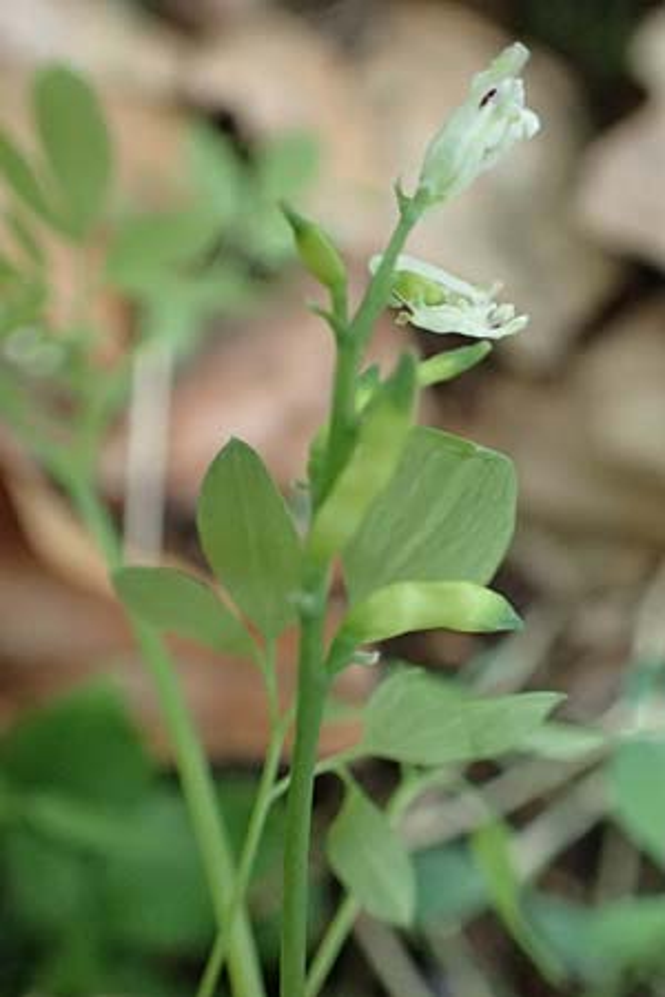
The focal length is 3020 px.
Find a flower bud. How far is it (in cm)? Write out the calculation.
Position in the image: (479, 129)
Opposite edges: (426, 202), (528, 52)
Span in the image = √((528 - 426)² + (202 - 52)²) = 181 px
Physical span ≈ 1.1 cm
Depth = focal length × physical span / span in the image = 3020 × 1.1 / 181 = 18.4 cm
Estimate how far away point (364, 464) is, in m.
0.169
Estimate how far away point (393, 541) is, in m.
0.192
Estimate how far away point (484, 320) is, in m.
0.181
